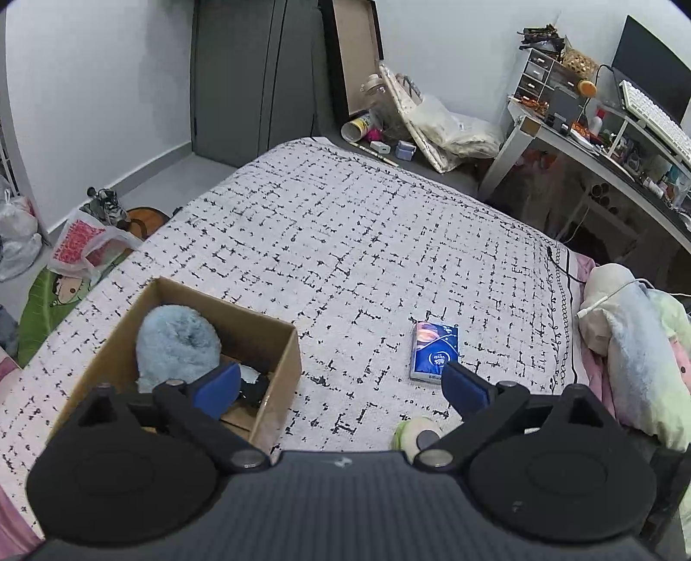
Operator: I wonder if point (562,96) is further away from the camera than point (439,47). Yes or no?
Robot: no
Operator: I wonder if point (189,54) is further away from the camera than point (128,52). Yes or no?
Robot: yes
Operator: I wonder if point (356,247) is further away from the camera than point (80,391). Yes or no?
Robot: yes
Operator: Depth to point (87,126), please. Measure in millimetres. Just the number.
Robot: 812
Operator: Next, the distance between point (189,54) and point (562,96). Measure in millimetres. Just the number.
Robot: 1448
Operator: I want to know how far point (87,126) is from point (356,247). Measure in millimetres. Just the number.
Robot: 1181
